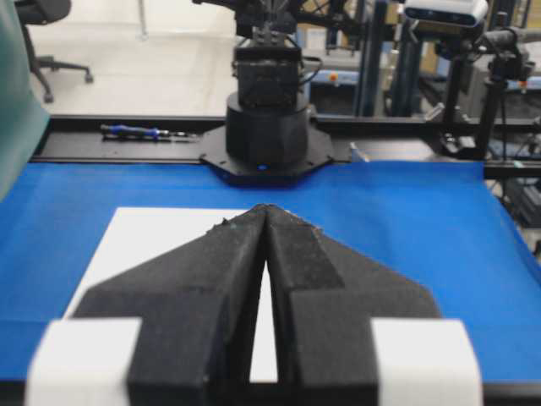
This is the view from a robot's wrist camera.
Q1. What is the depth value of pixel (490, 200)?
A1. Approximately 716 mm.

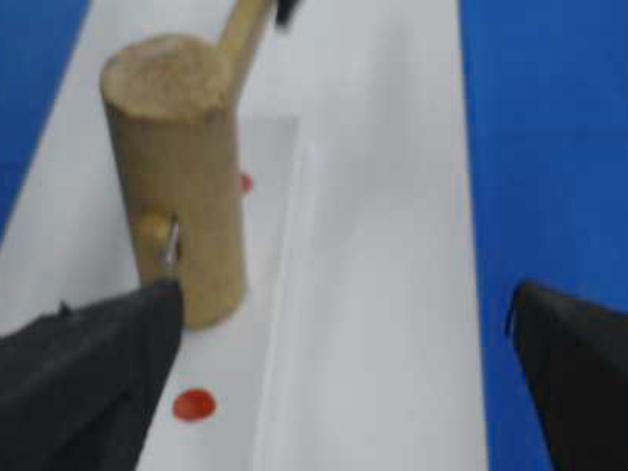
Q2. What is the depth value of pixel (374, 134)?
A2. Approximately 503 mm.

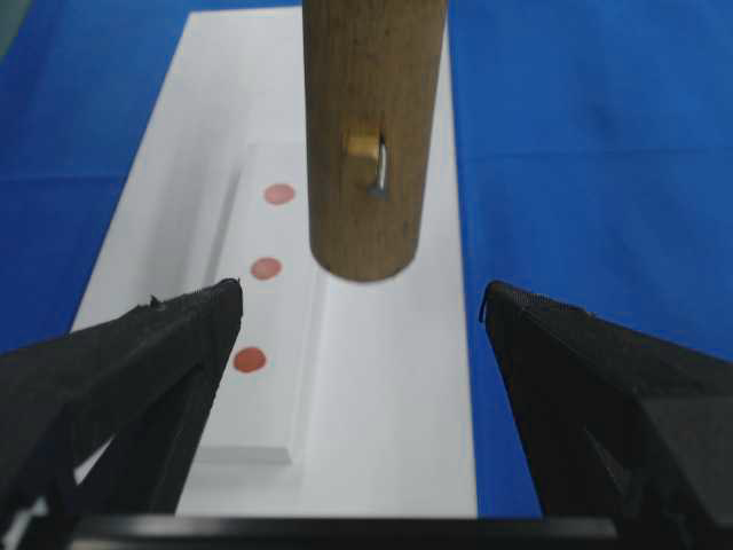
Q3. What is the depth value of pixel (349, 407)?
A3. Approximately 367 mm.

